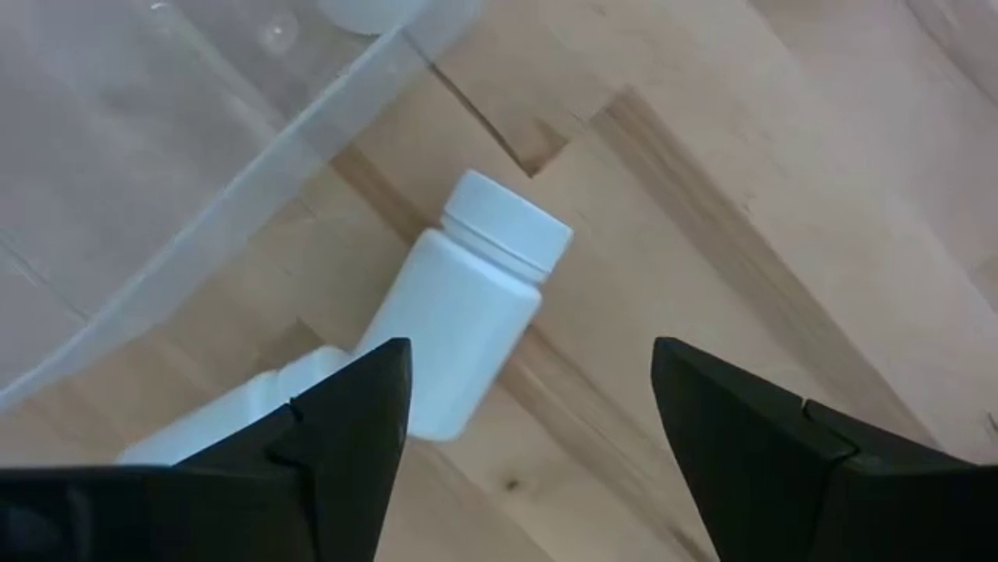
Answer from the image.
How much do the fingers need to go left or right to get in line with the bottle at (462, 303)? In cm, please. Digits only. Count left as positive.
1.9
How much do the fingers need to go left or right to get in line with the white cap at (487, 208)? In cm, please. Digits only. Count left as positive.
1.3
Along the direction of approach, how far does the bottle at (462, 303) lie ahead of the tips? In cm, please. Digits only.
2.7
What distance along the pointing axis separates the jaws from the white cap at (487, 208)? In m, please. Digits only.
0.035
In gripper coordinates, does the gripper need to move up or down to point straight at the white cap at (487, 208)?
up
